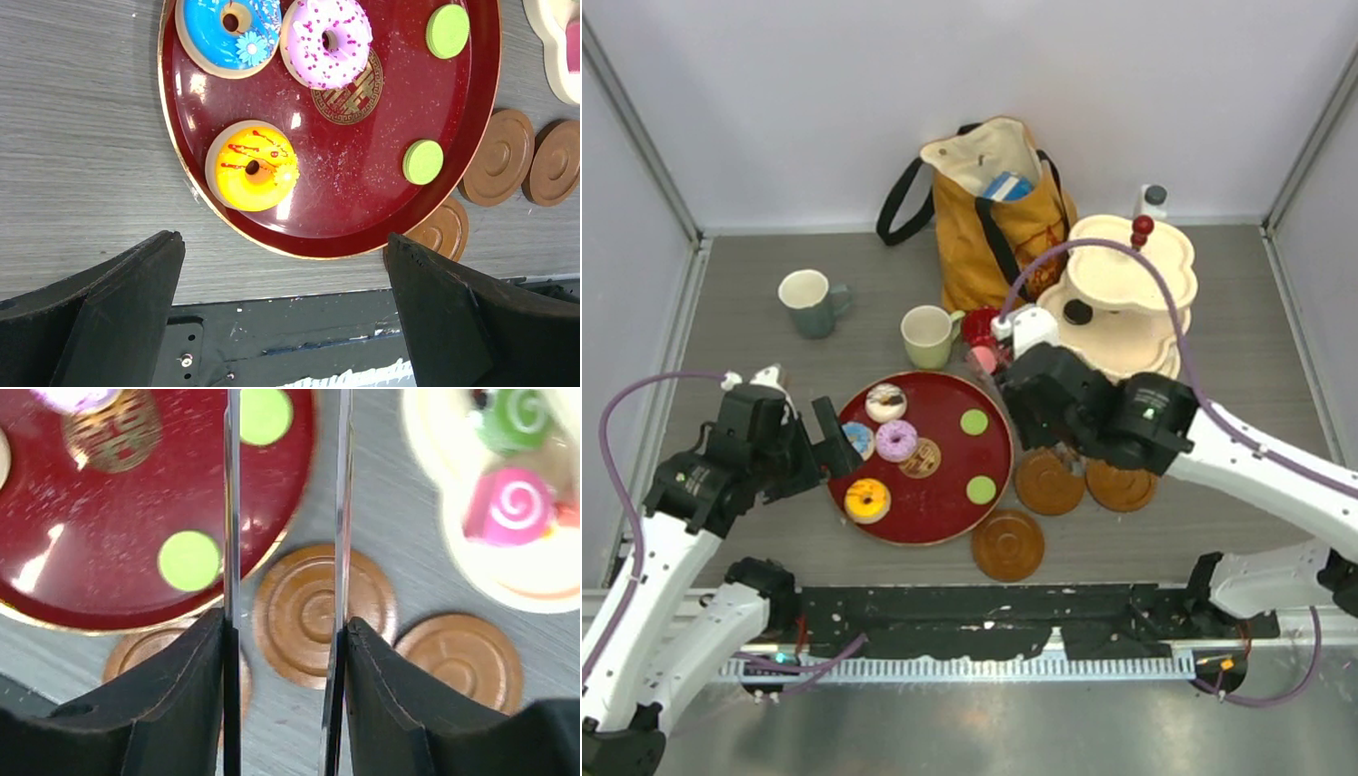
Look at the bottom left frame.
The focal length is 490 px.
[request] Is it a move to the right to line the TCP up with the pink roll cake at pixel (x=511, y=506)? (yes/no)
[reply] yes
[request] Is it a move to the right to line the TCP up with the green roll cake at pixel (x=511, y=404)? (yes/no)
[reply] yes
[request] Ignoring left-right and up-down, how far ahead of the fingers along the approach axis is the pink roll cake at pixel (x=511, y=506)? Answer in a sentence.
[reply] Along the gripper's pointing direction, the pink roll cake at pixel (x=511, y=506) lies ahead of the fingertips by 16.8 cm.
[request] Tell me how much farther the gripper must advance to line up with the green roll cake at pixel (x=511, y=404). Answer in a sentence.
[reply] Along the tool axis, the green roll cake at pixel (x=511, y=404) sits beyond the tool tip by 22.2 cm.
